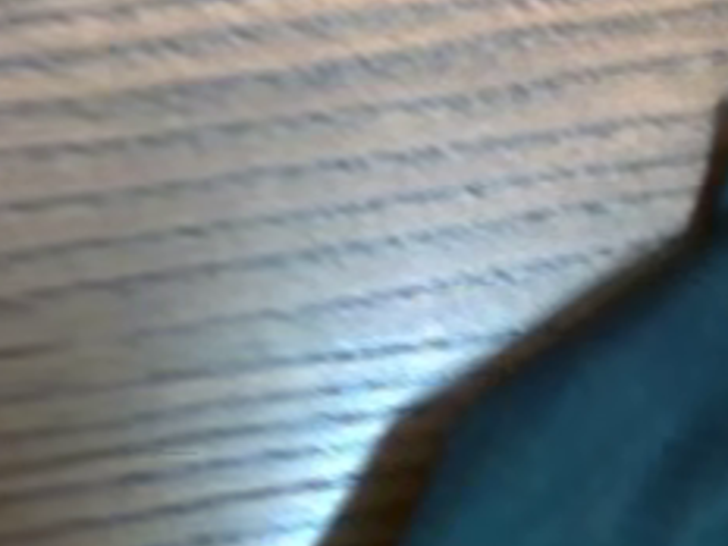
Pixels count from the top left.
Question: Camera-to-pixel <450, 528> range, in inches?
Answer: 4.2

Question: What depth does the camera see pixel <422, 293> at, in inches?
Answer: 4.7

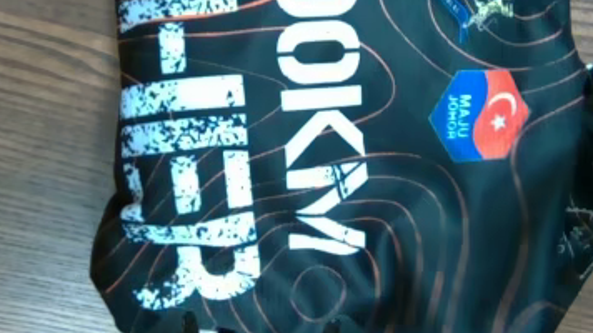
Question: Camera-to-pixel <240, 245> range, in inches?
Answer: 8.4

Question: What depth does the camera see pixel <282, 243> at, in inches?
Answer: 8.5

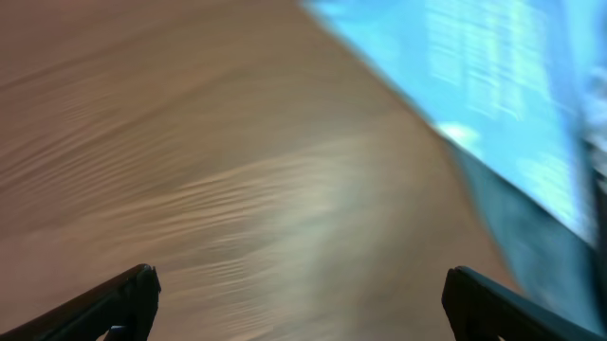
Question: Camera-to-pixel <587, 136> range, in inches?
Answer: 9.5

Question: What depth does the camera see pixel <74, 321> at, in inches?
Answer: 2.4

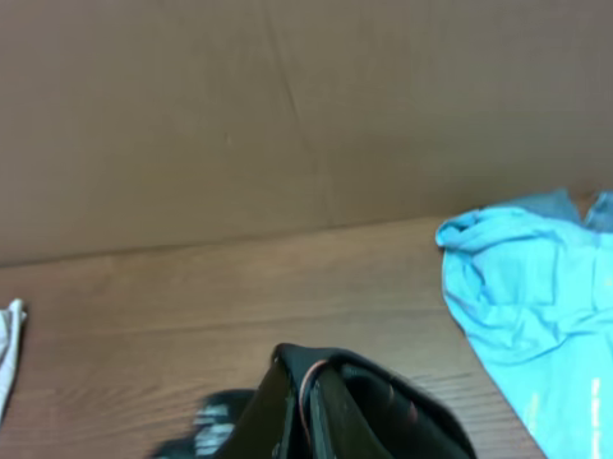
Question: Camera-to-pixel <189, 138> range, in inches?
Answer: 21.7

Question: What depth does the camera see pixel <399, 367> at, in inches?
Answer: 22.0

